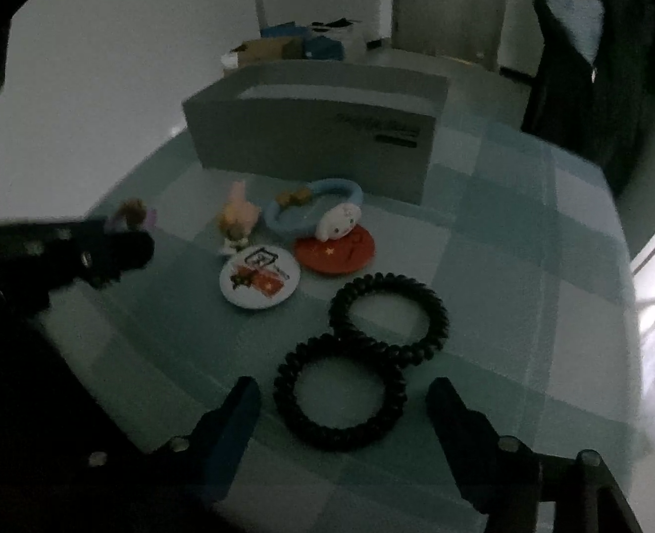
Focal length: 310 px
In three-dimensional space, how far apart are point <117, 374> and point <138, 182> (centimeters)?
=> 18.0
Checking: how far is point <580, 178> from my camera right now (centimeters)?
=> 20.1
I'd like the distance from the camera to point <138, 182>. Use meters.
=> 0.231
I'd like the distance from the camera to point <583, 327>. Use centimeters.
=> 11.8
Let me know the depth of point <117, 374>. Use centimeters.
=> 12.4
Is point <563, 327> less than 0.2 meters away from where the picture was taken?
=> yes
